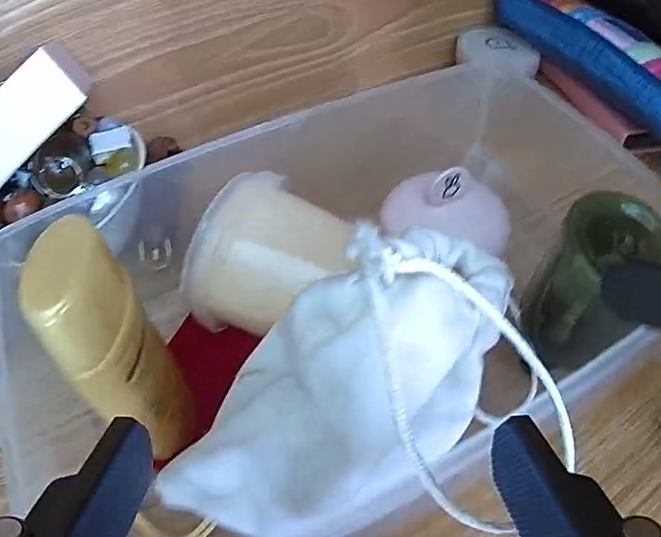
the point at (467, 484) camera depth (mm)	187
farther from lens, the point at (30, 394) or the point at (574, 376)	point at (30, 394)
white drawstring pouch (x, y)	(359, 384)
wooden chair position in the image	Wooden chair not found.
cream tub pixel	(256, 264)
range to the gold bottle (mm)	131
